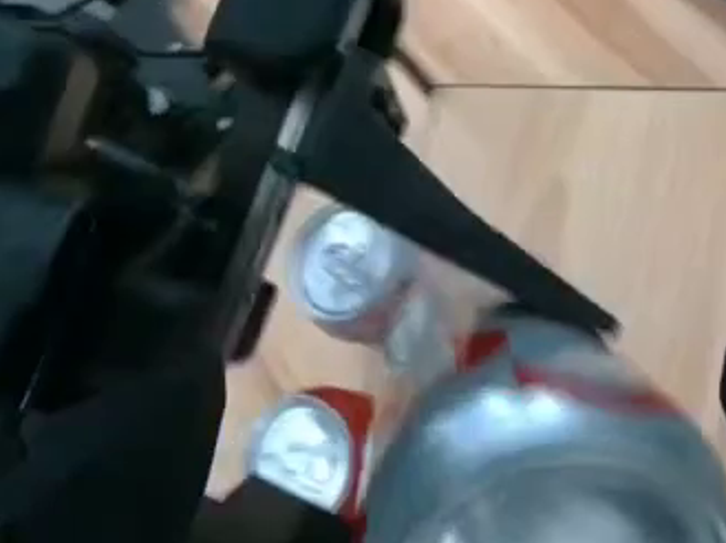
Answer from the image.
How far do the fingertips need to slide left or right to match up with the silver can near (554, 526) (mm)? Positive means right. 11
